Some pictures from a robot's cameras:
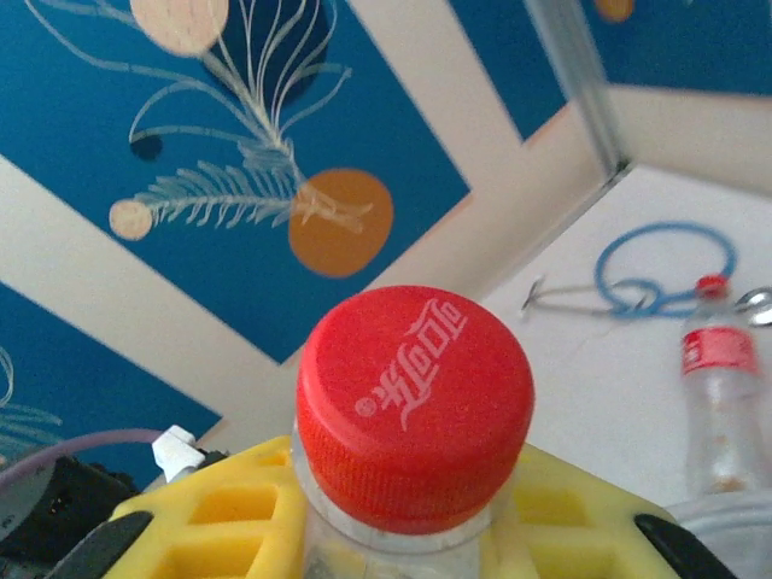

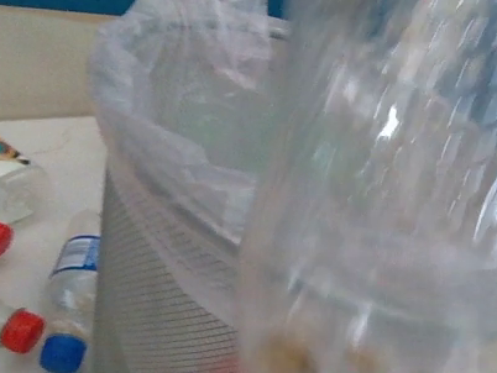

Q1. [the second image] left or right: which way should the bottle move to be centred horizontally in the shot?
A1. right

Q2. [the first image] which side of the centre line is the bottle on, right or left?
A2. right

